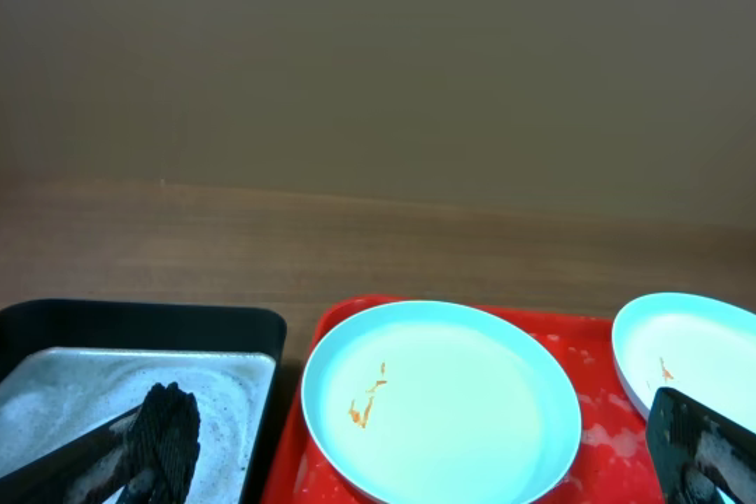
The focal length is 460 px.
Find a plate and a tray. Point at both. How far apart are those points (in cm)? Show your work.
Plate: pixel (441, 406), depth ≈ 31.0 cm
Tray: pixel (612, 478), depth ≈ 28.0 cm
Offset in the image plane ≈ 11.0 cm
Depth offset = 31.0 - 28.0 = 3.0 cm
Distance = √(offset in the image plane² + depth offset²) = √(11.0² + 3.0²) = 11.4 cm
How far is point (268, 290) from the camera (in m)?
0.41
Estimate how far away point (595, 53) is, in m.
0.53
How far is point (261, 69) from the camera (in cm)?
51.2
